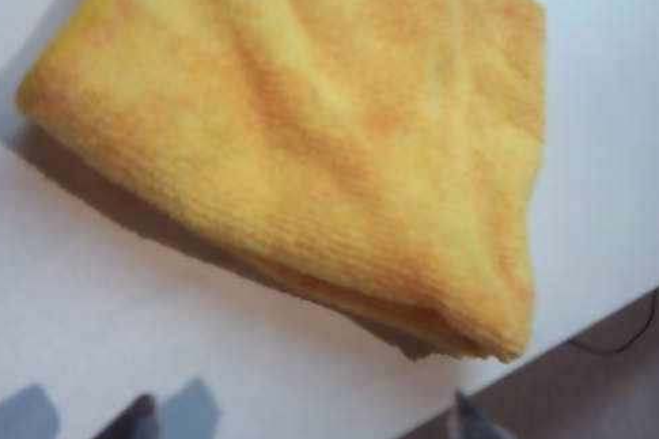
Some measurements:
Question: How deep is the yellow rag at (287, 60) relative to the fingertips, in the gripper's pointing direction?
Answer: That'd be 98 mm.

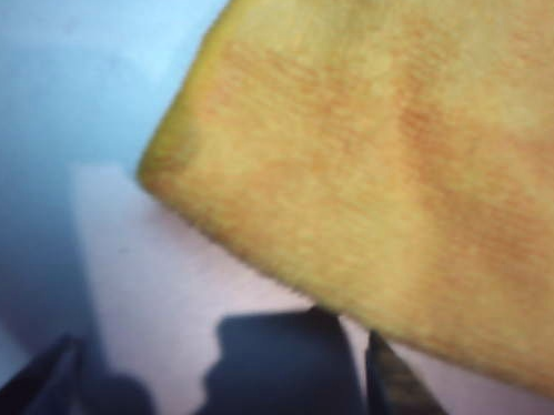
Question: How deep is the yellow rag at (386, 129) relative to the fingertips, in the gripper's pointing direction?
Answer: That'd be 29 mm.

